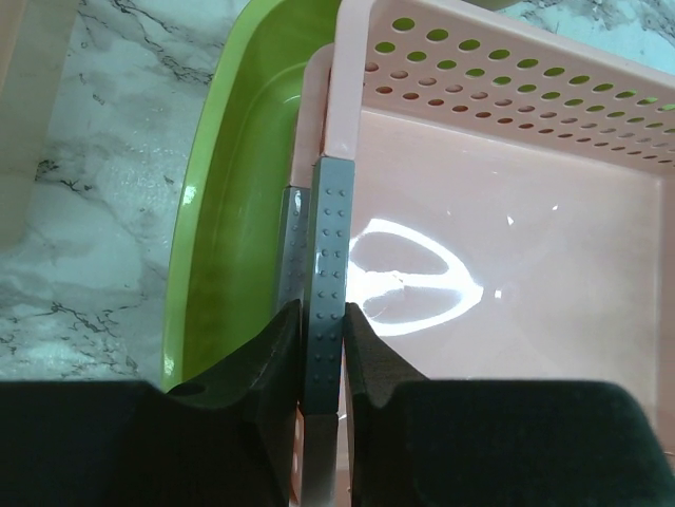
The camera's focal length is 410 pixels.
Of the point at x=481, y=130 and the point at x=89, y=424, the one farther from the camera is the point at x=481, y=130.
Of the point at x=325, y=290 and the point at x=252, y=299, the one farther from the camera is the point at x=252, y=299.
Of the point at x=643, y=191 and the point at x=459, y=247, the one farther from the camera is the point at x=643, y=191.
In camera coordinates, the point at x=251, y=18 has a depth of 16.9 centimeters.
